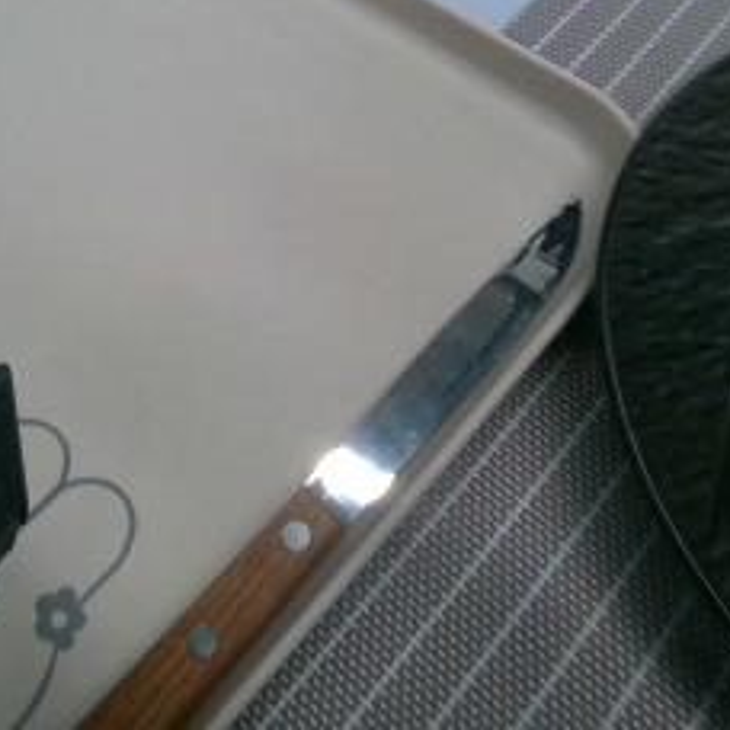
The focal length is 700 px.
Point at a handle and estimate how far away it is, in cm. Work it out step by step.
Pixel: (161, 689)
Edge pixels: (194, 606), (243, 652)
Size in the image = √((243 - 194)² + (652 - 606)²) = 67 px
Actual size ≈ 1.3 cm
Depth = focal length · actual size / size in the image = 700 · 1.3 / 67 = 13.6 cm
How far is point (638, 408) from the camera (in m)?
0.142
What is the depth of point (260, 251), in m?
0.184
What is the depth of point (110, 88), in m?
0.208
